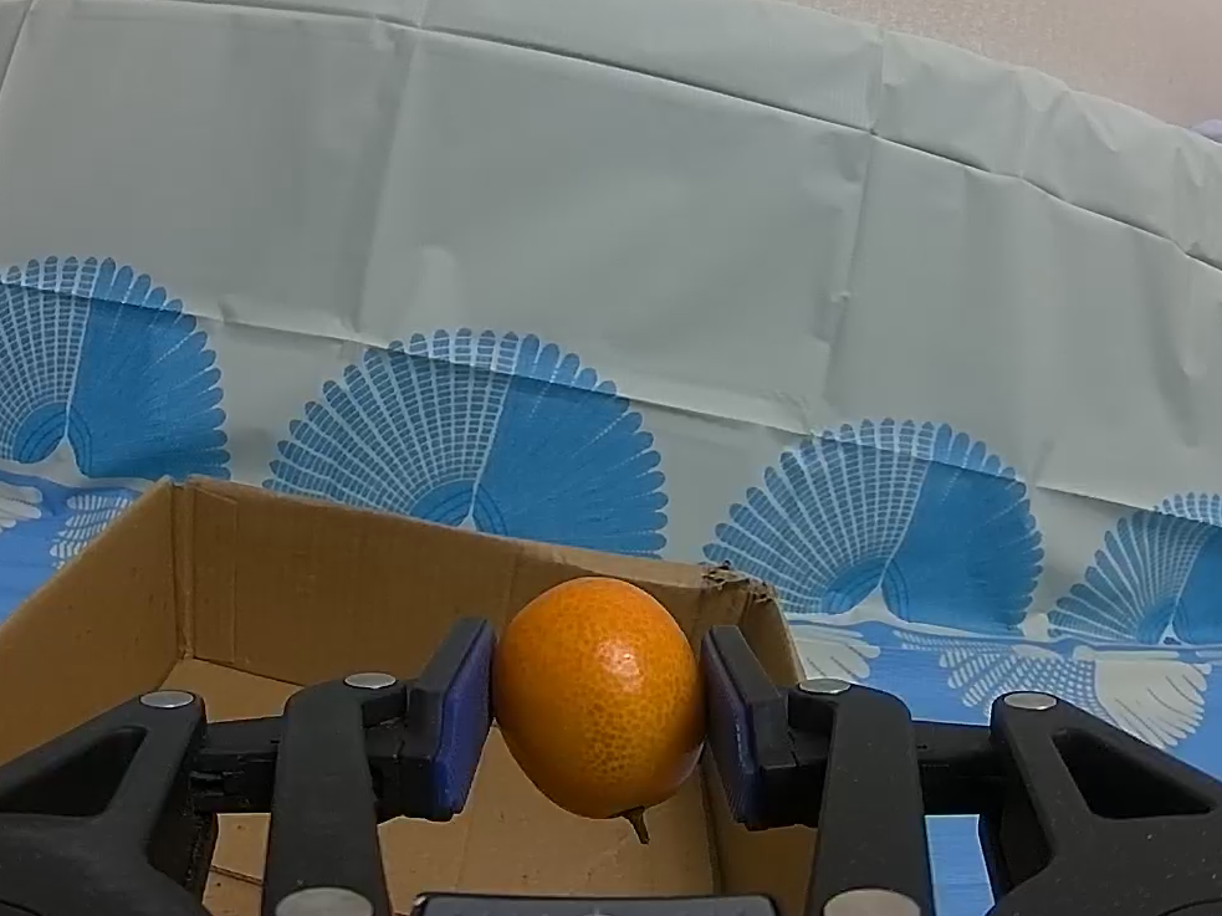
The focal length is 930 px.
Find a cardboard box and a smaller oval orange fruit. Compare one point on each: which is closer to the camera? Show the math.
Cardboard box: pixel (225, 592), depth ≈ 42.0 cm
Smaller oval orange fruit: pixel (598, 705), depth ≈ 12.1 cm
Compare the depths: 12.1 < 42.0
Answer: smaller oval orange fruit
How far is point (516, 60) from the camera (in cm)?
59.1
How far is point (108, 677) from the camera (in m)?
0.348
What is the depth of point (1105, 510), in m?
0.657
